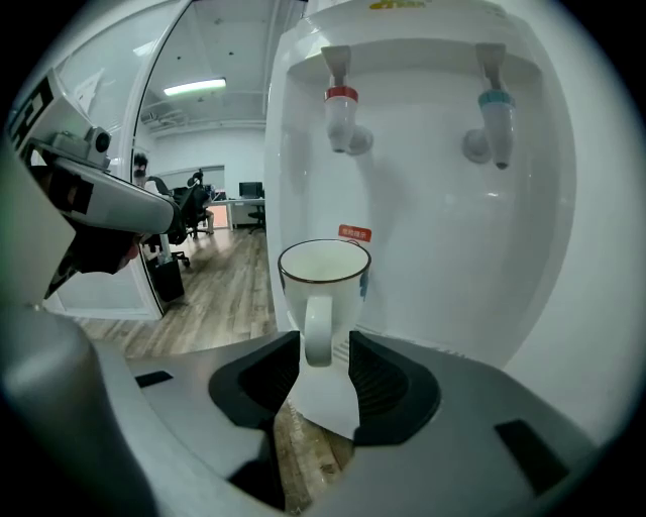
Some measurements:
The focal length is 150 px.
(1) The surface at [230, 292]: more than 170 cm from the lens or not? Return a boolean.
Solution: false
(2) Could you estimate how far the surface at [431, 333] is from the camera in centimetres? Reply in plain English.
Solution: It's roughly 13.3 cm from the lens.
(3) Depth comparison between the surface at [408, 276] and the surface at [185, 304]: which is farther? Reply in plain English.
Solution: The surface at [185, 304] is further away.
(4) The surface at [210, 133] or the surface at [253, 265], farther from camera? Reply in plain English.
Solution: That would be the surface at [210, 133].
(5) Estimate the camera's range to the surface at [434, 269]. In centimetres, please. Reply in plain English.
Solution: Maybe 12.3 cm.
(6) The surface at [408, 276] to the surface at [185, 304], how far in centimetres? Reply in plain English.
Solution: My estimate is 126.5 cm.
(7) how far is it the surface at [434, 269] to the surface at [253, 265]
In centimetres, please. Reply in plain English.
Solution: It comes to 160.0 cm.
